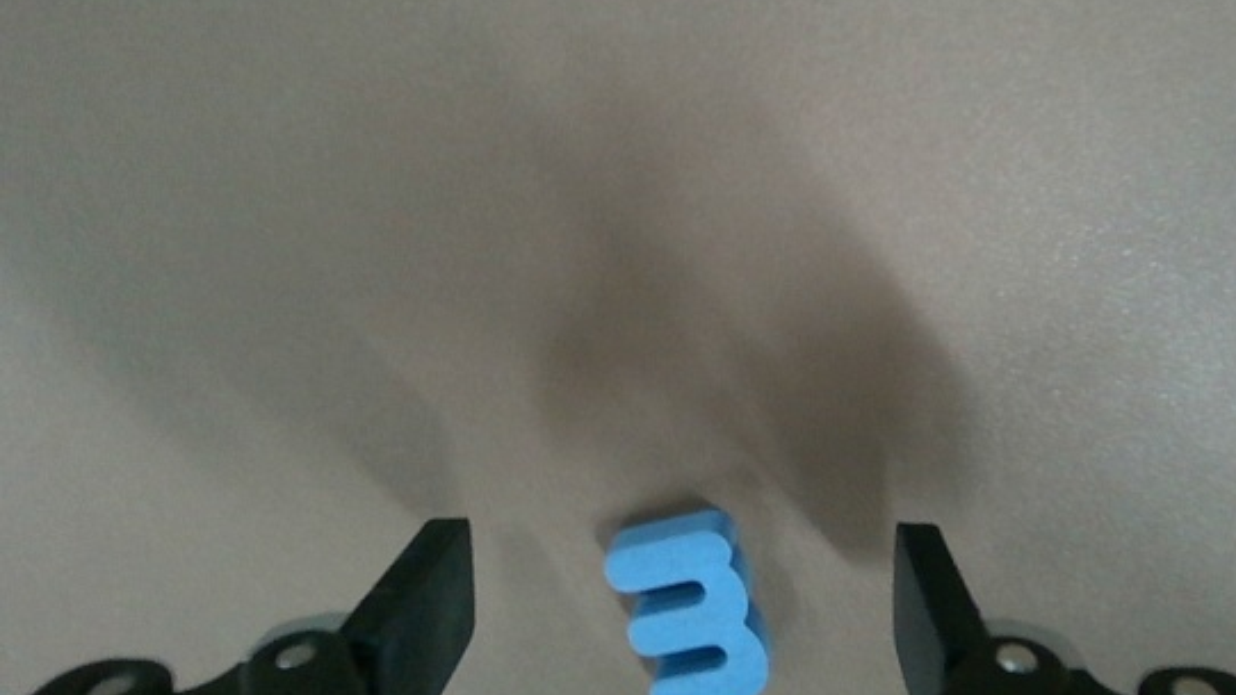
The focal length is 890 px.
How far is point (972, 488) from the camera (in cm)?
15.7
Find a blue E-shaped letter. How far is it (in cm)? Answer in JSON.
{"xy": [687, 611], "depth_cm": 15.9}
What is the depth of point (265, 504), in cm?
16.9
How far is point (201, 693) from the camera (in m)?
0.110
